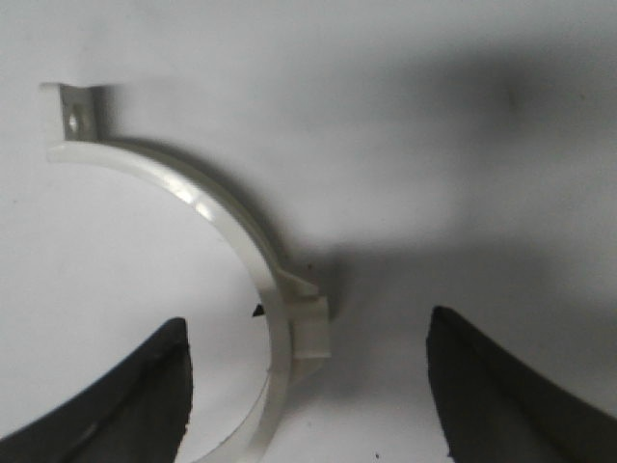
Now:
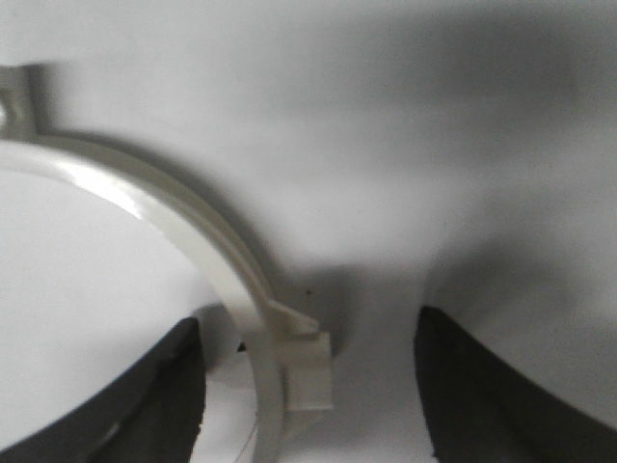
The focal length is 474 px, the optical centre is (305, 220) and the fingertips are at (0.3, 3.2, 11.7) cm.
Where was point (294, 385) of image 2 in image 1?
[299, 336]
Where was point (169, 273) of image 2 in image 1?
[201, 250]
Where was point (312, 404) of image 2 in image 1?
[314, 352]
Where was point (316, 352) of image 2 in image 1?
[317, 310]
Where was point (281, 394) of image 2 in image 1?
[290, 346]
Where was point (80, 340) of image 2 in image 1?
[124, 308]
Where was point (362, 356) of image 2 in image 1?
[356, 318]
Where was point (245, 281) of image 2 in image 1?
[264, 256]
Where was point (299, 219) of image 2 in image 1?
[303, 208]
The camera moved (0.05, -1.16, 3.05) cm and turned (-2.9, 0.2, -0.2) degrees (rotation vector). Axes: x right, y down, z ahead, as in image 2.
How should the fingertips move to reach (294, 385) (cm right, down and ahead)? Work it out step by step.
In image 1: (299, 336)
Lens distortion: small
Corrected for the turn = (299, 336) rotated by (2.9, -0.2, 0.2) degrees = (297, 311)
Parallax in y = 311 - 385 = -74 px
Pixels from centre = 311 - 220 = 91 px
Depth = (focal length * move down - pixels from centre * move ahead) / parallax = (474 * (-1.16) - 91 * 3.05) / (-74) = (-549.84 - 277.55) / (-74) = -827.39 / (-74) = 11.2 cm
Right of the camera = (x - centre x) * depth / focal length = (294 - 305) * 11.2 / 474 = -0.3 cm
Down from the camera = (y - centre y) * depth / focal length = (385 - 220) * 11.2 / 474 = 3.9 cm
From the fingertips = (right, down, depth) - fingertips = (-0.3, 3.9, 11.2) - (0.3, 3.2, 11.7) = (-0.6, 0.7, -0.5) cm
If I closed now, would that point be between the fingertips? yes
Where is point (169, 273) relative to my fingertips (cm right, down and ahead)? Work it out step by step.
In image 1: (201, 250)
Lens distortion: small
Corrected for the turn = (201, 250) rotated by (2.9, -0.2, 0.2) degrees = (199, 226)
Parallax in y = 226 - 273 = -47 px
Pixels from centre = 226 - 220 = 6 px
Depth = (focal length * move down - pixels from centre * move ahead) / parallax = (474 * (-1.16) - 6 * 3.05) / (-47) = (-549.84 - 18.3) / (-47) = -568.14 / (-47) = 12.1 cm
Right of the camera = (x - centre x) * depth / focal length = (169 - 305) * 12.1 / 474 = -3.5 cm
Down from the camera = (y - centre y) * depth / focal length = (273 - 220) * 12.1 / 474 = 1.4 cm
From the fingertips = (right, down, depth) - fingertips = (-3.5, 1.4, 12.1) - (0.3, 3.2, 11.7) = (-3.8, -1.8, 0.4) cm
If I closed now, would that point be between the fingertips? maybe
